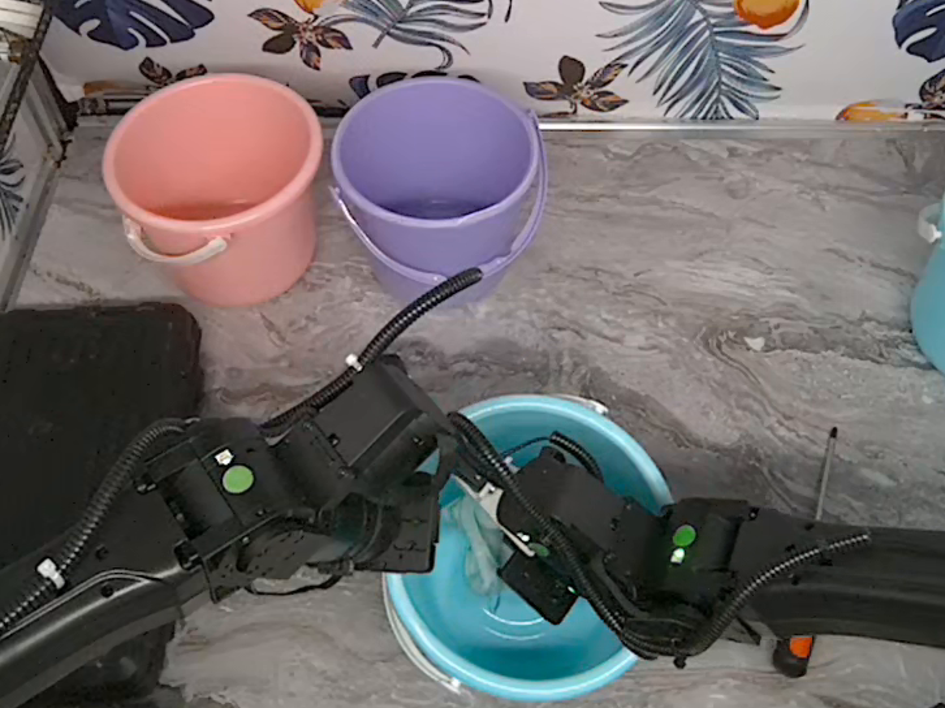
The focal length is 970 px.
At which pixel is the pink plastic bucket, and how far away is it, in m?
(221, 156), 1.082 m
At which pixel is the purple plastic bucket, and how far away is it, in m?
(465, 163), 1.100 m
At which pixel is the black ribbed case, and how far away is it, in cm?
(4, 428), 89.3 cm
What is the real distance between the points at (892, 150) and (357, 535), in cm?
91.3
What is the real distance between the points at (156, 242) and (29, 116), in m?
0.350
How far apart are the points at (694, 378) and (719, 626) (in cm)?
47.7
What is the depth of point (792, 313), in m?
1.070
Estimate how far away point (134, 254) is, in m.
0.970
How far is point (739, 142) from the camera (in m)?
1.238
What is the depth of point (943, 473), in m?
0.949
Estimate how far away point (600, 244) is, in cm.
113.4
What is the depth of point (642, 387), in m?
1.009
